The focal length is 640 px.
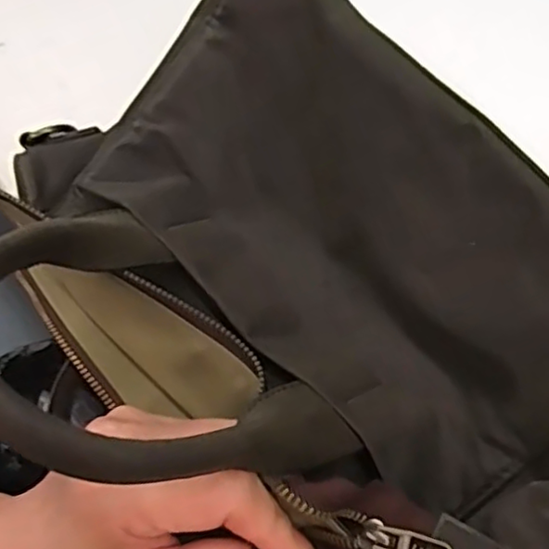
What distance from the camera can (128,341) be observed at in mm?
280

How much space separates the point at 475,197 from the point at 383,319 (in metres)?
0.070

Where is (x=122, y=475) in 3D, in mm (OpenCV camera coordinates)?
(-41, 55, 170)

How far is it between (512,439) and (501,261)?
68mm

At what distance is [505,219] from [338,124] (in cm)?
8.0

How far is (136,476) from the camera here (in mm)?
171

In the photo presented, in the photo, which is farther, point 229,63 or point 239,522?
point 229,63

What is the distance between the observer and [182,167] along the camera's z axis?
1.018ft

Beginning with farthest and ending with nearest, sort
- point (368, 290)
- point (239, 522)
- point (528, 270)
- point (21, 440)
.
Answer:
point (368, 290) > point (528, 270) > point (239, 522) > point (21, 440)

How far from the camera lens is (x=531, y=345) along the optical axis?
21.4 cm

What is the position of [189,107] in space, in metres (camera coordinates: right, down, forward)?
(-0.037, -0.071, 0.312)

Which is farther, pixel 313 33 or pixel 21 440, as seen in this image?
pixel 313 33

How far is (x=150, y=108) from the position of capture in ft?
1.028

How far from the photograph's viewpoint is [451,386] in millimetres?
258

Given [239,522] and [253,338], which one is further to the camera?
[253,338]

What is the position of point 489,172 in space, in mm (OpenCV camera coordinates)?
(75, -33, 230)

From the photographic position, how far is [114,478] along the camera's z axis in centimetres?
17.0

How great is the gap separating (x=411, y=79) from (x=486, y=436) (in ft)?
0.449

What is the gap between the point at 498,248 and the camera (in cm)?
22.8

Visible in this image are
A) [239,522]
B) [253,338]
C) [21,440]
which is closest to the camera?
[21,440]

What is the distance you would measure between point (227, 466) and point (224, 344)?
0.225 feet

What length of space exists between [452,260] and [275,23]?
124 mm

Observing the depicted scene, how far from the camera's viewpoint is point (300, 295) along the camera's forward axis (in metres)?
0.282
